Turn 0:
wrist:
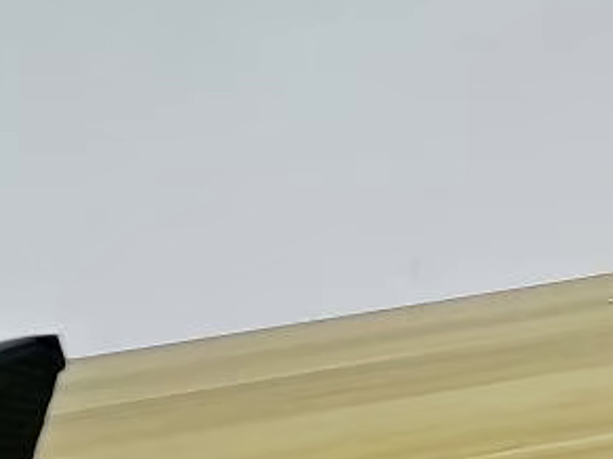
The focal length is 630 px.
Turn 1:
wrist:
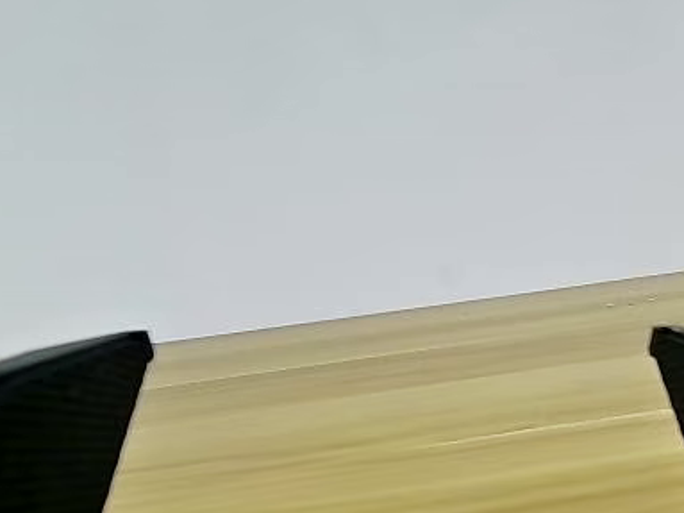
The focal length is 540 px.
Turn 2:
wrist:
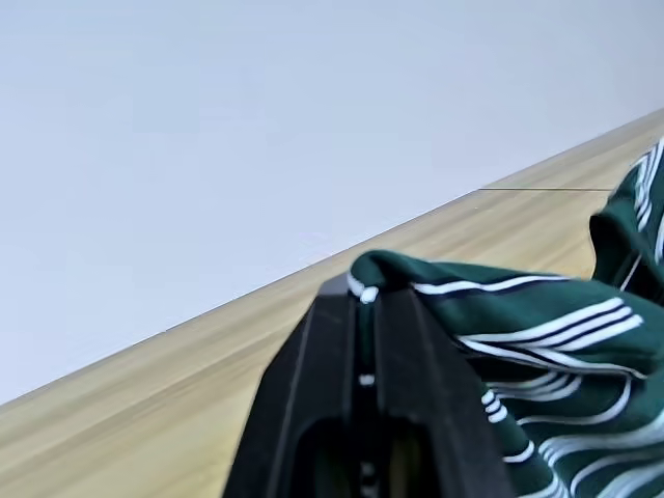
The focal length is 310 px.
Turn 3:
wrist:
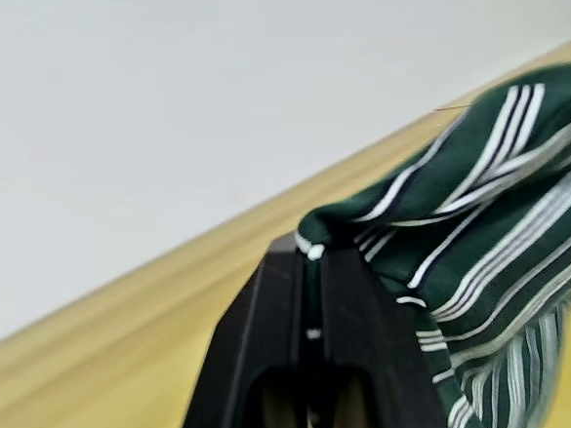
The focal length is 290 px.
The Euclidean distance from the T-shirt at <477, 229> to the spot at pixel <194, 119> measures 49.5 centimeters.
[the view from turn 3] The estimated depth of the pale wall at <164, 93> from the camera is 47.7 centimeters.
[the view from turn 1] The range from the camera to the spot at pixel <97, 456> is 8.0 centimeters.
